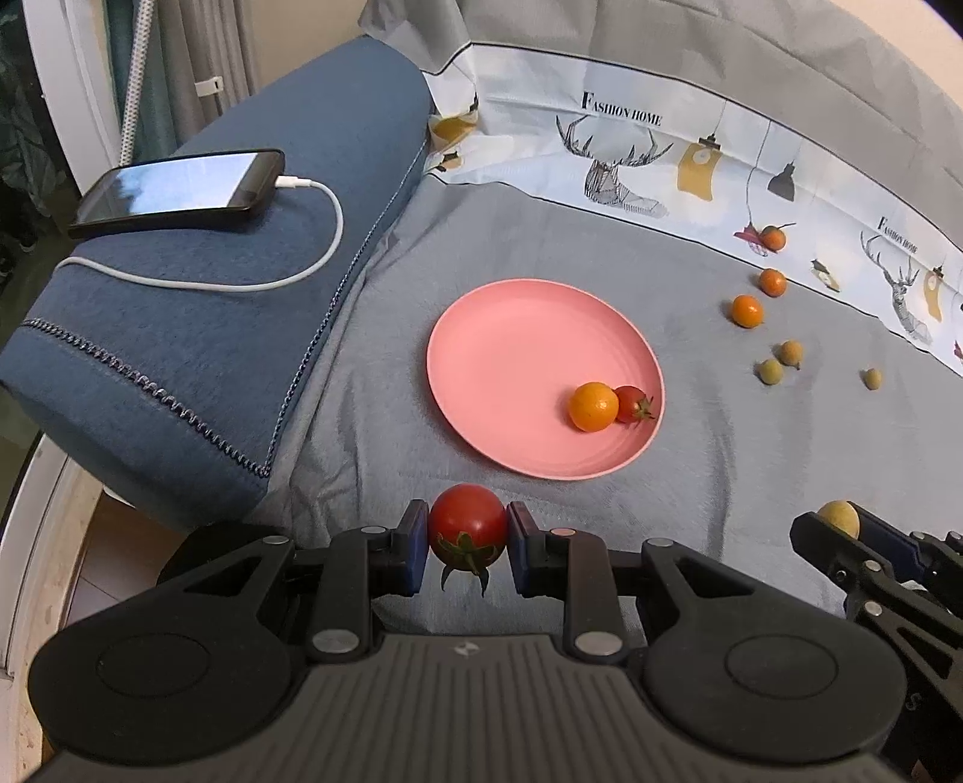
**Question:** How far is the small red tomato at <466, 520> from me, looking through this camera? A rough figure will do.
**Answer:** about 129mm

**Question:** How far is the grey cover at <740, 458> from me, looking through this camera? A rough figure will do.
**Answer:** about 344mm

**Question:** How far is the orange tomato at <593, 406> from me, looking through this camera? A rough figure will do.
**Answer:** about 328mm

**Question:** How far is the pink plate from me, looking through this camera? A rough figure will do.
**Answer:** about 379mm

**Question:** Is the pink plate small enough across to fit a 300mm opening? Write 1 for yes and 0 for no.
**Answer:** 1

